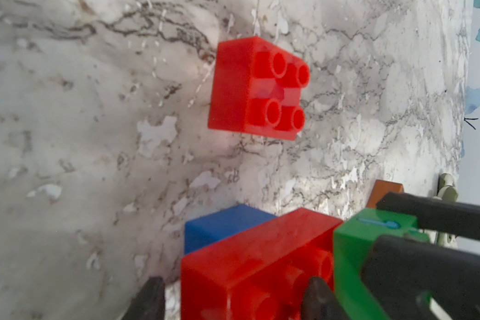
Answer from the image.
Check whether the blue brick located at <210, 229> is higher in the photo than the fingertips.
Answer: Yes.
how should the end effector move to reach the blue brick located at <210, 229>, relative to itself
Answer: In the tool frame, the blue brick located at <210, 229> is offset from the fingertips by 6 mm to the left, 12 mm up and 11 mm forward.
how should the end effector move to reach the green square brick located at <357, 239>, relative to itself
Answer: In the tool frame, the green square brick located at <357, 239> is offset from the fingertips by 39 mm to the right, 15 mm up and 5 mm forward.
